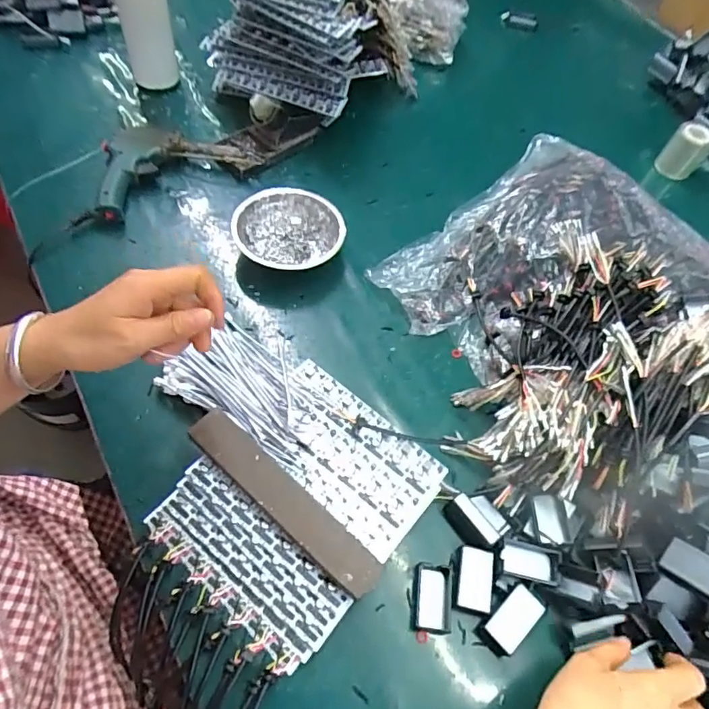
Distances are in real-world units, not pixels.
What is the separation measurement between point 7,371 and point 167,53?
64.7 cm

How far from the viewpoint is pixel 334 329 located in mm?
593

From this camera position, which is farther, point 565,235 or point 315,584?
point 565,235

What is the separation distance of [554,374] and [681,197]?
1.648ft

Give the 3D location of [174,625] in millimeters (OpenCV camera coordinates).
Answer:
(-145, 219, 412)

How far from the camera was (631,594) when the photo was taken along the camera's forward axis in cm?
43.1

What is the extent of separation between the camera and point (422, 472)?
0.479 m

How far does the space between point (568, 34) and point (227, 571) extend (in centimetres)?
107.1

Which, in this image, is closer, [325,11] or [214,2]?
[325,11]

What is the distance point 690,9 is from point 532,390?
5.455ft

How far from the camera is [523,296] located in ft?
1.918

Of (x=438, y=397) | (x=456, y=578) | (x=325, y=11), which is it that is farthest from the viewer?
(x=325, y=11)

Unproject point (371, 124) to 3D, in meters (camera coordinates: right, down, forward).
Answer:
(0.028, -0.370, 0.821)

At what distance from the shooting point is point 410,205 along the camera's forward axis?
71.1cm

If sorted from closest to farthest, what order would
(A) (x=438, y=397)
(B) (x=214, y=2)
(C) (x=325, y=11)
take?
1. (A) (x=438, y=397)
2. (C) (x=325, y=11)
3. (B) (x=214, y=2)

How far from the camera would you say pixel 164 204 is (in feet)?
2.145

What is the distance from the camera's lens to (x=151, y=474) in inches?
18.43

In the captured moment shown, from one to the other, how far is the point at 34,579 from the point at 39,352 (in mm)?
168

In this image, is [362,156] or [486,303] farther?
[362,156]

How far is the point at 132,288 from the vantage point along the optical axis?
0.360 meters

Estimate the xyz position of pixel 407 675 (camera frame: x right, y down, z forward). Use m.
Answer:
(0.043, 0.262, 0.417)

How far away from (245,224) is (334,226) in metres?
0.109

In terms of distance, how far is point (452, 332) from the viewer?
59.7cm
